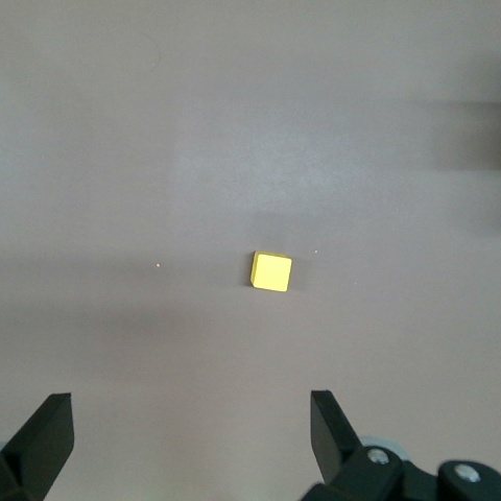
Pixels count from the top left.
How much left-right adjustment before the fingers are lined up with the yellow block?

Centering the tool tip on the yellow block calls for a sideways translation of 0.091 m right.

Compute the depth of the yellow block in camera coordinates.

The camera sees the yellow block at a depth of 0.594 m.

